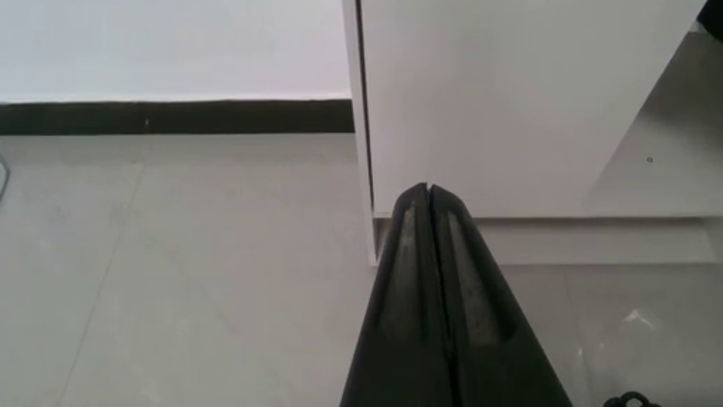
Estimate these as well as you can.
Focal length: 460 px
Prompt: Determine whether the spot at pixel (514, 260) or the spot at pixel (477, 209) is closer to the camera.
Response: spot at pixel (477, 209)

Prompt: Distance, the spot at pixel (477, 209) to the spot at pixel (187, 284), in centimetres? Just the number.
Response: 37.3

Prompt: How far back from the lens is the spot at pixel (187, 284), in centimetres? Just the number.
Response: 59.4

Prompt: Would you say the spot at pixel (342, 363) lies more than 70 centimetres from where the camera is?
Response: Nope

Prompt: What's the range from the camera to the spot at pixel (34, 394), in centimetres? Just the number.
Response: 52.8

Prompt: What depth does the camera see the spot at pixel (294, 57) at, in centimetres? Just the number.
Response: 62.1

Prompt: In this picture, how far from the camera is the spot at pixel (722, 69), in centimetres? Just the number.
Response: 54.1

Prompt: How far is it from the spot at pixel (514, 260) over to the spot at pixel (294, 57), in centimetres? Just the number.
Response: 39.0

